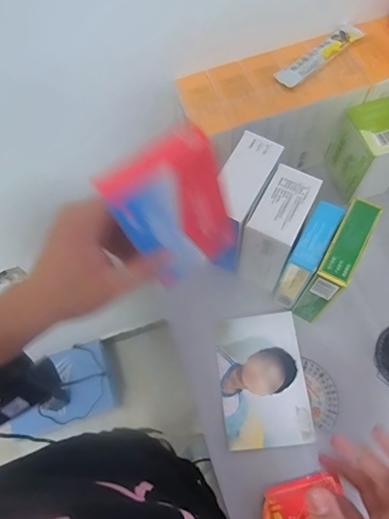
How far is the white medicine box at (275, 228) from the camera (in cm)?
47.7
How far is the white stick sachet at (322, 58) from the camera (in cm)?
49.3
